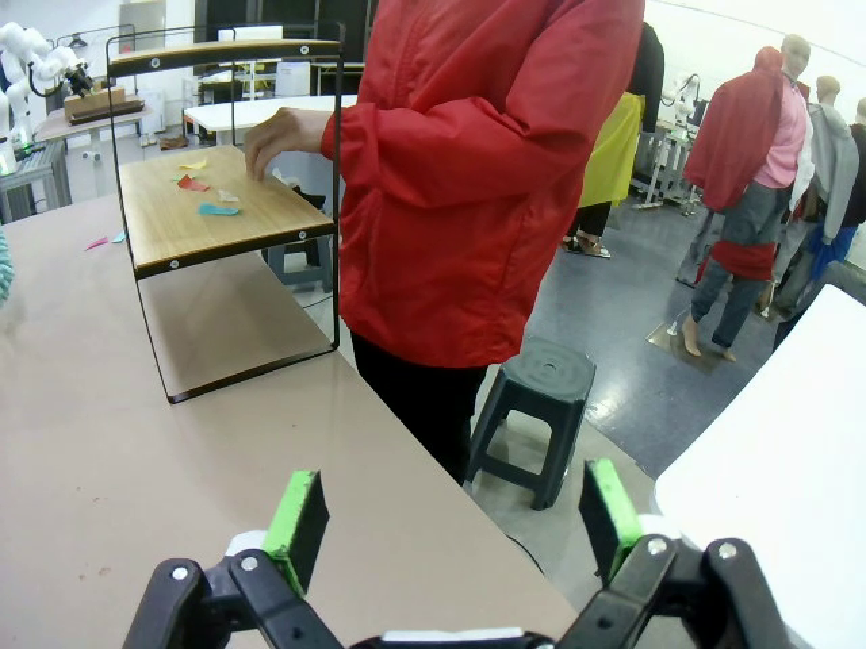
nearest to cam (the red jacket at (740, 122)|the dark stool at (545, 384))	The dark stool.
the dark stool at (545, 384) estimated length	0.42 meters.
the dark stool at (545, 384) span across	0.27 meters.
